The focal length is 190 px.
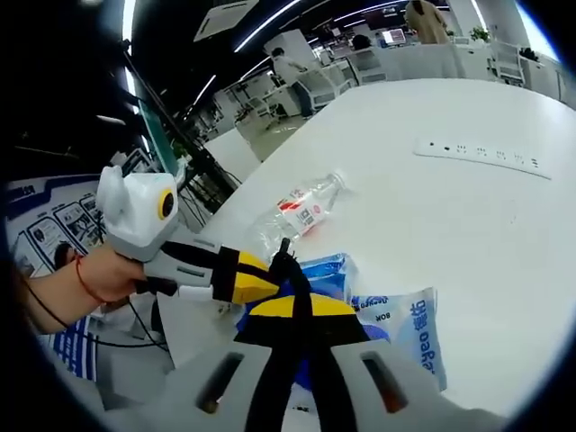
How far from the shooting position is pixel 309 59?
3.65m

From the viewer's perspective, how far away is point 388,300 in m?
0.15

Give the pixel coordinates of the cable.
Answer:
(287, 265)

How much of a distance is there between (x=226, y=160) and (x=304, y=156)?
1618 mm

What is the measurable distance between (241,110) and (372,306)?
5465 mm

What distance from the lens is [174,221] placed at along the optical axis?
0.554 feet

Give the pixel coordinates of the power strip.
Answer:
[481, 155]

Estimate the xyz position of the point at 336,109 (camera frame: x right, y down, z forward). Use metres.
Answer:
(0.147, -0.387, 0.646)

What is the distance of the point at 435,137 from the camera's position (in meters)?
0.28

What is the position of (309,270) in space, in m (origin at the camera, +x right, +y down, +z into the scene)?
(0.014, 0.072, 0.219)

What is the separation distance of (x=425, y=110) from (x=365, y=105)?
0.23 meters

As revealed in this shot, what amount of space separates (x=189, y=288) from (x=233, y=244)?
0.778 ft

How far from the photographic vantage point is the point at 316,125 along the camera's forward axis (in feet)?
1.99

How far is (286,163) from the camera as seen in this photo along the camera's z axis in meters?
0.50

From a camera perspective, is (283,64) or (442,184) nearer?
(442,184)

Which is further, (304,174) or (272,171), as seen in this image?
(272,171)

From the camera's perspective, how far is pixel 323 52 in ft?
11.06

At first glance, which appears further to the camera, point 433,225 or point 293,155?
point 293,155

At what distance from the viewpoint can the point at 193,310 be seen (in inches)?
11.36

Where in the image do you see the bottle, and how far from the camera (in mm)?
(298, 214), 256 mm

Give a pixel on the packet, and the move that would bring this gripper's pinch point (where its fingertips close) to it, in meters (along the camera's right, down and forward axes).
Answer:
[405, 328], offset (0.086, 0.051, -0.001)
